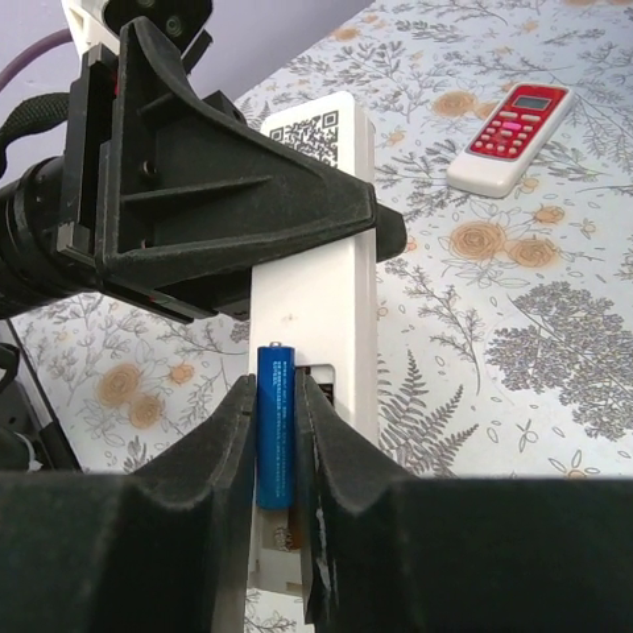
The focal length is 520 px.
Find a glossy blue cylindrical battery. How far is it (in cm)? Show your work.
Location: (276, 359)
Edges: (274, 509), (276, 343)
Apparent size = sqrt((276 - 274)^2 + (509 - 343)^2) = 166 px
Actual size: about 4.3 cm
Distance = focal length * actual size / apparent size = 520 * 4.3 / 166 = 13.5 cm
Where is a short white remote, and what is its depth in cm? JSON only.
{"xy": [489, 165], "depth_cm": 41.1}
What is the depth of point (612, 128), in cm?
41.6
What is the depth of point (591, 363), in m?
0.311
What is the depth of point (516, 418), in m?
0.306
